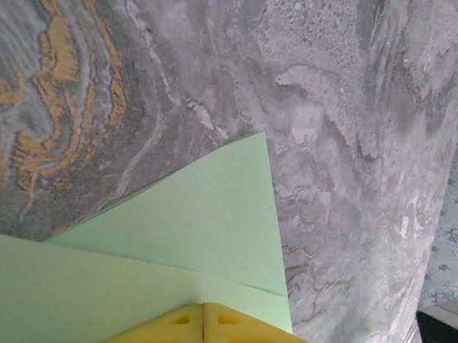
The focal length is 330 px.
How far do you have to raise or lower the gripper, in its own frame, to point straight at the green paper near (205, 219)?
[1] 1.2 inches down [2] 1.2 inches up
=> [2]
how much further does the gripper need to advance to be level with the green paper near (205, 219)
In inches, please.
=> 0.3 inches
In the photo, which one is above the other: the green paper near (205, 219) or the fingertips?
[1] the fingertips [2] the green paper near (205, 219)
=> [2]
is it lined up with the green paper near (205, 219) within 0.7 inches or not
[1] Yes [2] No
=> [2]
